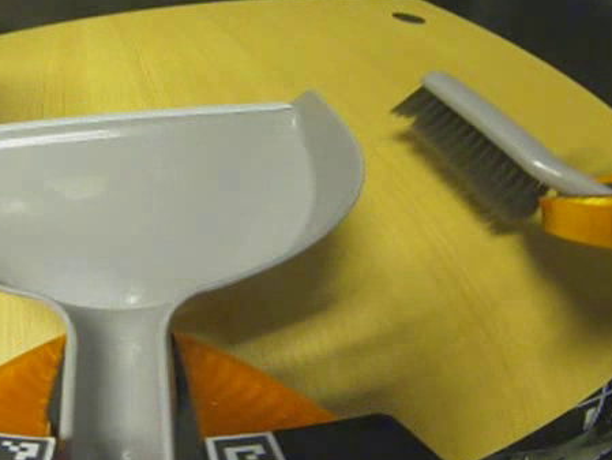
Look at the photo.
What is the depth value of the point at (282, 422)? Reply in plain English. Estimated at 9.3cm.
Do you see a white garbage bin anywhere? no
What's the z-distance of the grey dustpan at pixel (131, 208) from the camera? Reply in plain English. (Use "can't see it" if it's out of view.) That's 17.1cm.
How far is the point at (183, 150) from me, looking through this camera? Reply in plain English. Maybe 19.0cm.
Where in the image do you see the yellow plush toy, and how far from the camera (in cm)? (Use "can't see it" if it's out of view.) can't see it
